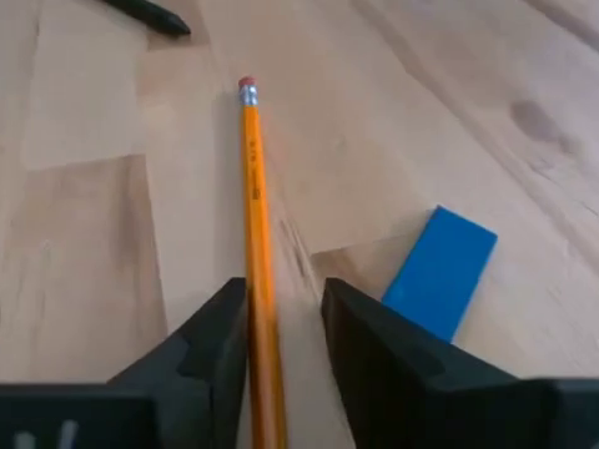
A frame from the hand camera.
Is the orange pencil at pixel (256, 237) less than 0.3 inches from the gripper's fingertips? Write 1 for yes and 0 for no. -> 0
